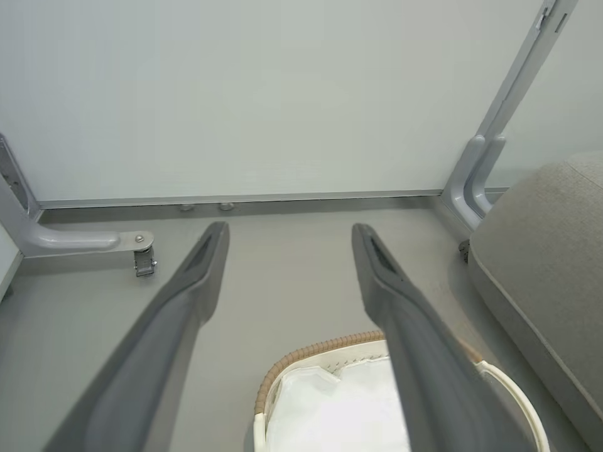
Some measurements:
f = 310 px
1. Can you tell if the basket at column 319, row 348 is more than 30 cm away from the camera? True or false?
true
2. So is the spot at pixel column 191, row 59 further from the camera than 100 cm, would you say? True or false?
false
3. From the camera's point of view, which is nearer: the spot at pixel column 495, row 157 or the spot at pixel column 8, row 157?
the spot at pixel column 8, row 157
